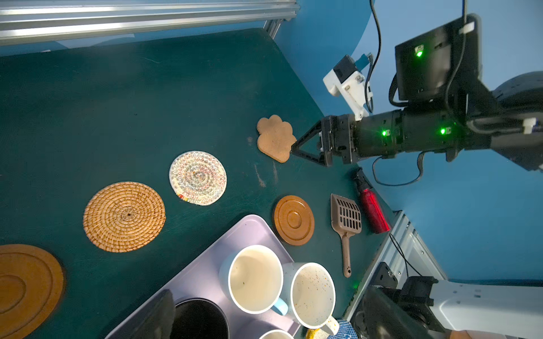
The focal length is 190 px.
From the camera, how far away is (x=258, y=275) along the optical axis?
320 millimetres

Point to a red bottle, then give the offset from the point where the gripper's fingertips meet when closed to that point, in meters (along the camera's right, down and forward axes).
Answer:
(373,211), offset (0.292, 0.015, 0.429)

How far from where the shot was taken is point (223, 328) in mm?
236

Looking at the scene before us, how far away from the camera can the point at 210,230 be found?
355 mm

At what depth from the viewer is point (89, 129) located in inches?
12.44

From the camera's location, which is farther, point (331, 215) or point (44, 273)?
point (331, 215)

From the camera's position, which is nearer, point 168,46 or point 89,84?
point 89,84

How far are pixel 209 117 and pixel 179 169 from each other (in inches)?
5.37

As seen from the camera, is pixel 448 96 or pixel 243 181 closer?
pixel 448 96

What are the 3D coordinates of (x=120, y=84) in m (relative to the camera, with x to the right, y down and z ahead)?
(-0.279, -0.180, 0.359)

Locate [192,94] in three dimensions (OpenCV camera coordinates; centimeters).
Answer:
(-16.6, -18.8, 41.9)

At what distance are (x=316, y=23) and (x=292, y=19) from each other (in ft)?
0.276

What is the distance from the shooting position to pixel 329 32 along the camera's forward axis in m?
0.518

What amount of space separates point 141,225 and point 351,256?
1.534 feet

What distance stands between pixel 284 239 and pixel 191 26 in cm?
45.5

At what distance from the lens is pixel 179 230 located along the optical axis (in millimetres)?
332

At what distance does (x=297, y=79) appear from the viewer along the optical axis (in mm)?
601

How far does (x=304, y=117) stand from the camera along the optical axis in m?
0.565
